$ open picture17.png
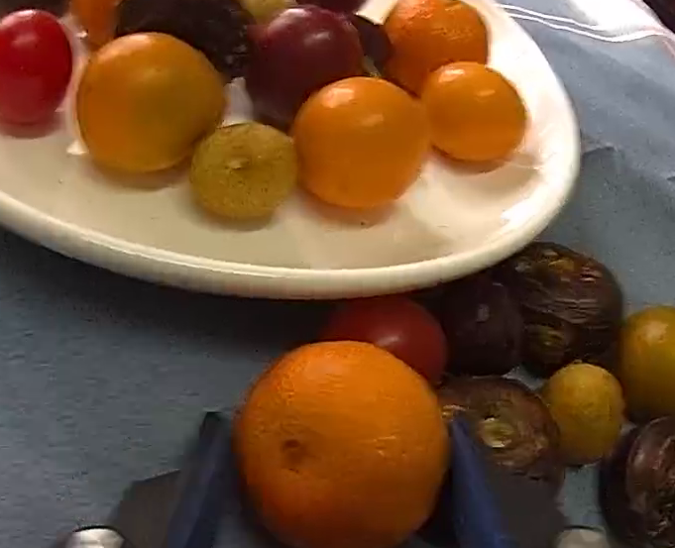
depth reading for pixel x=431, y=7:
21.5 cm
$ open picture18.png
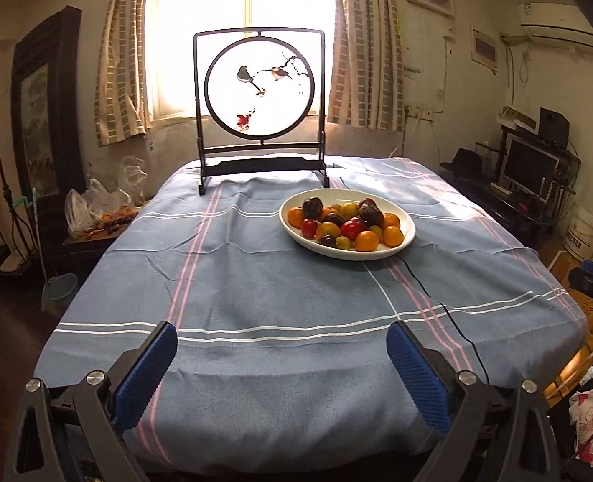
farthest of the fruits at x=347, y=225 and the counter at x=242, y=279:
The fruits
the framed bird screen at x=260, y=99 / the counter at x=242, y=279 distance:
50.9 cm
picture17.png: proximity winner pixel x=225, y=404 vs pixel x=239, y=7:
Pixel x=225, y=404
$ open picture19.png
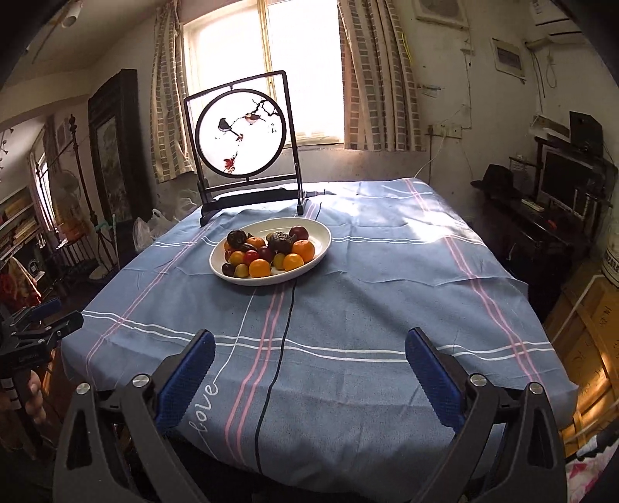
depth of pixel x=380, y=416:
18.9 cm
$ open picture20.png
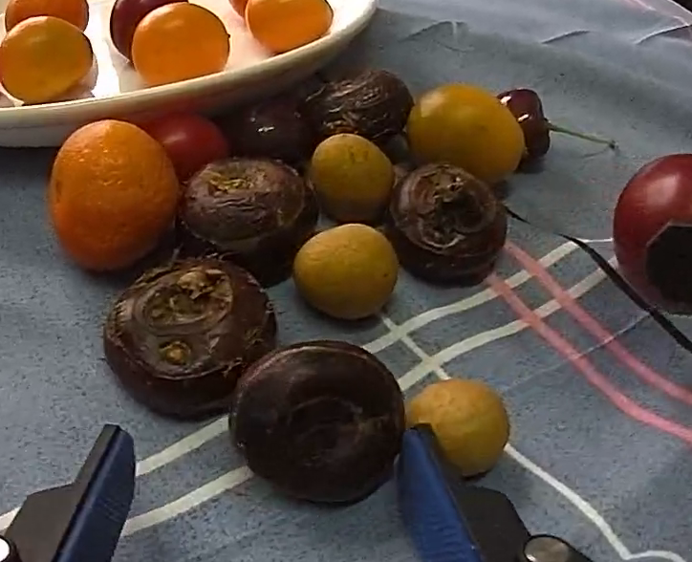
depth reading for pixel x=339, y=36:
21.6 cm
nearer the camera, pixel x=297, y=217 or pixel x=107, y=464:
Pixel x=107, y=464
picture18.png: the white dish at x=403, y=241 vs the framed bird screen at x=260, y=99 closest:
The white dish
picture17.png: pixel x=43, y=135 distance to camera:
15.9 cm
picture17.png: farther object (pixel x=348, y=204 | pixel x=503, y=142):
Pixel x=503, y=142
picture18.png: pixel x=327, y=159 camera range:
90.9 cm
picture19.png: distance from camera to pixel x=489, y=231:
112.5 cm
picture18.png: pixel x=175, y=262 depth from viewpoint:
38.7 cm
